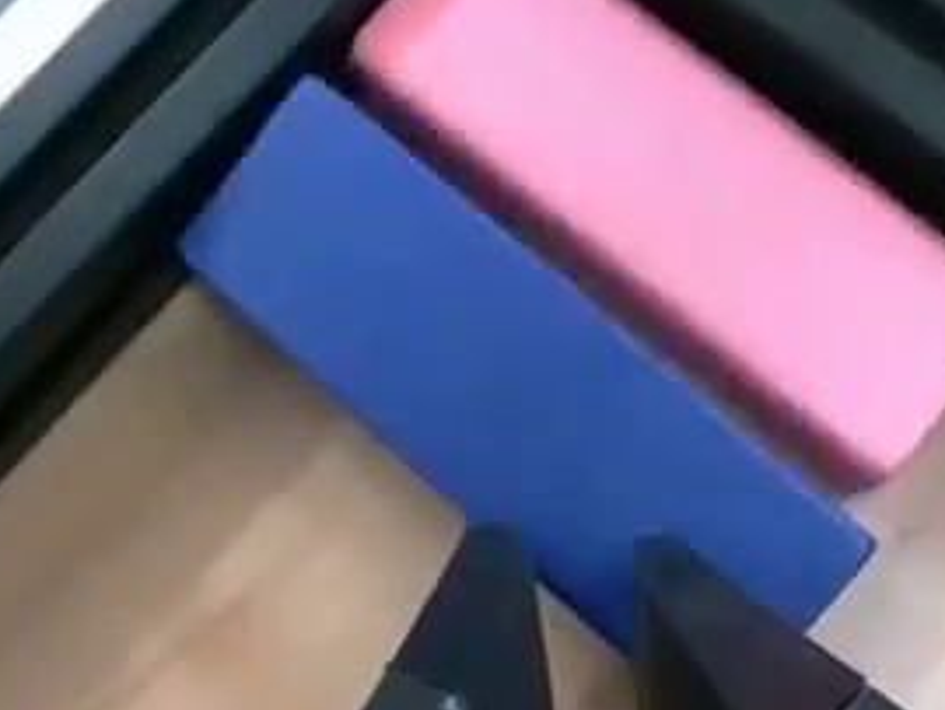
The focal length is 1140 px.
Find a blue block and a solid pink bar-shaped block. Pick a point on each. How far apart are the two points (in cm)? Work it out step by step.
Blue block: at (547, 424), depth: about 10.9 cm
Solid pink bar-shaped block: at (617, 138), depth: about 11.8 cm
Difference across the image: about 3.0 cm
Depth difference = 11.8 - 10.9 = 0.9 cm
Distance = sqrt(difference across the image^2 + depth difference^2) = sqrt(3.0^2 + 0.9^2) = 3.1 cm
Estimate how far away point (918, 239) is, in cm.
11.5
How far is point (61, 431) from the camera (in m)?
0.126
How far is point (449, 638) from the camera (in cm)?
7.8
